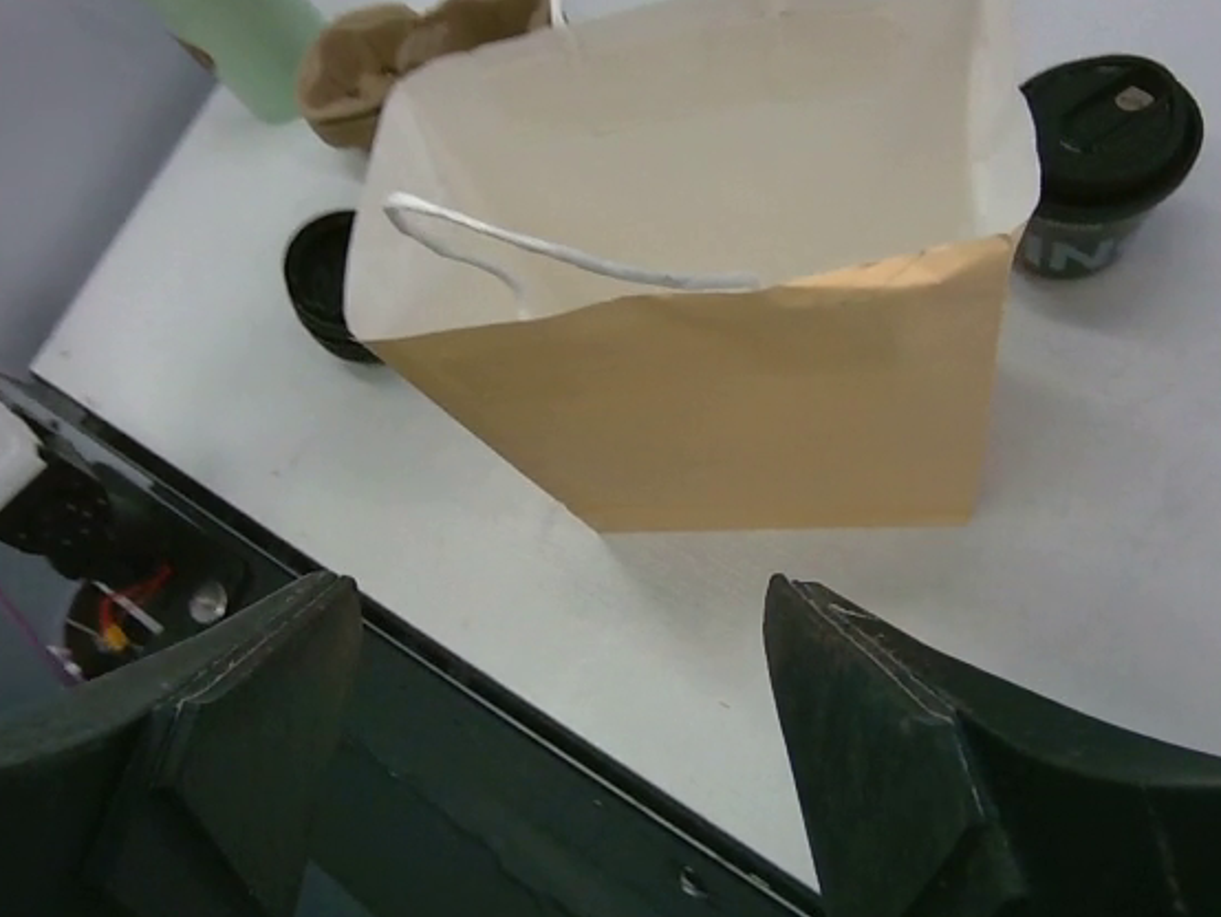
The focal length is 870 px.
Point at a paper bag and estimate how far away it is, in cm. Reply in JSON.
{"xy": [743, 413], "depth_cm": 32.6}
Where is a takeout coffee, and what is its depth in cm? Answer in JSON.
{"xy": [1109, 126], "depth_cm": 39.8}
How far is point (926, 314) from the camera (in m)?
0.254
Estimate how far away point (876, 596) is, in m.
0.463
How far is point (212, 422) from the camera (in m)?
0.683
